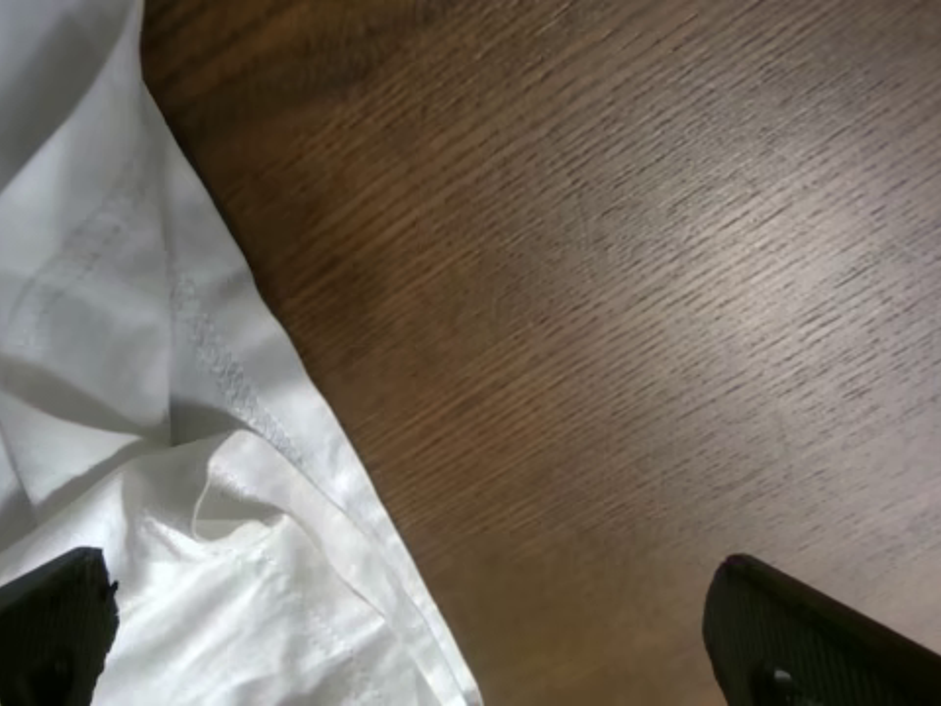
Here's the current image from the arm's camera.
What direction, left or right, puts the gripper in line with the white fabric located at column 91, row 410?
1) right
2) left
2) left
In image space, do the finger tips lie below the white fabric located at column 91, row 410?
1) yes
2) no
1) yes
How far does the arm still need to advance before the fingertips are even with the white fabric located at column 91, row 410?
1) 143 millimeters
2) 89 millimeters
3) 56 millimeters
3) 56 millimeters
